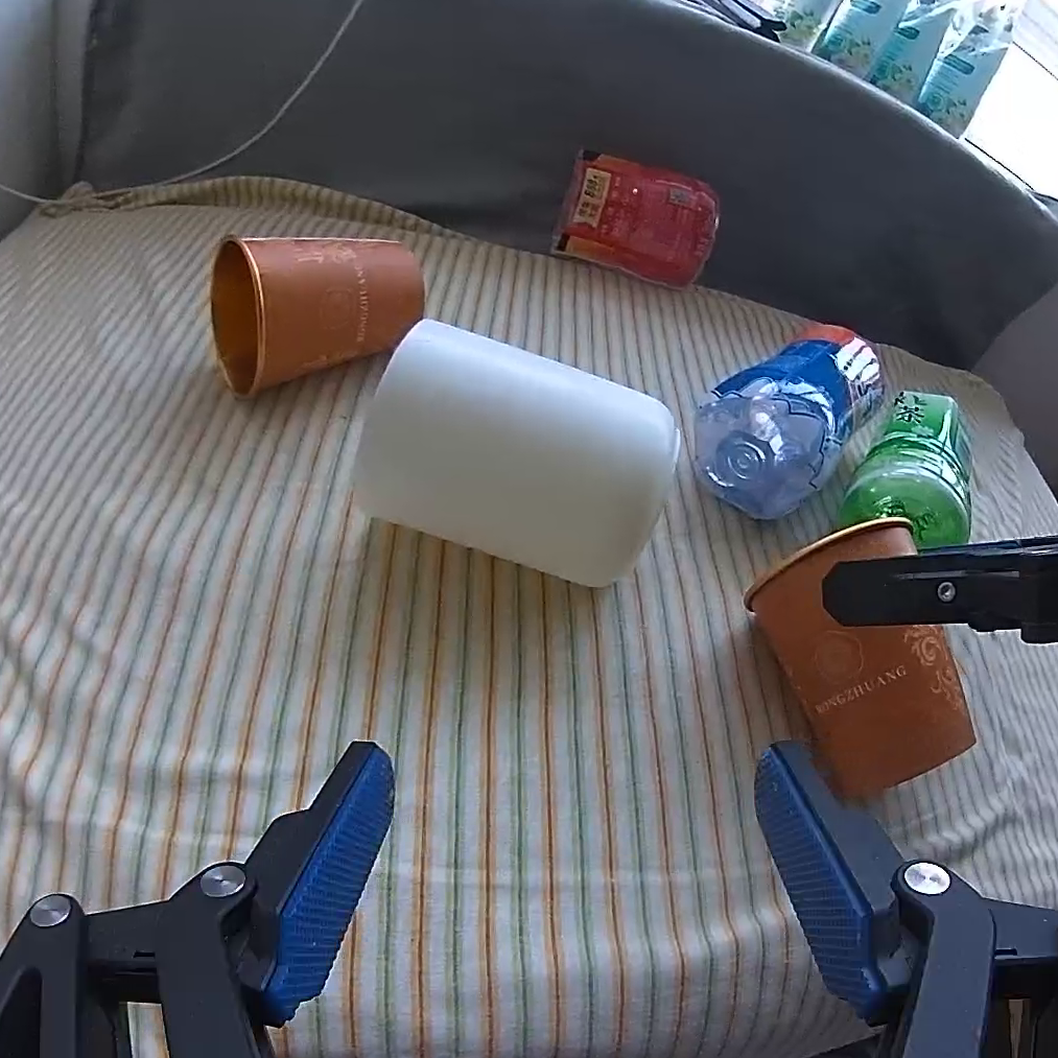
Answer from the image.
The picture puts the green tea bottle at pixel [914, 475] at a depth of 10 inches.
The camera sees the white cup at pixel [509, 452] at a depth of 8 inches.
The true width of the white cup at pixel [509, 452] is 3 inches.
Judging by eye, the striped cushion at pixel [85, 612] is 7 inches from the camera.
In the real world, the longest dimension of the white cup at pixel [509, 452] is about 4 inches.
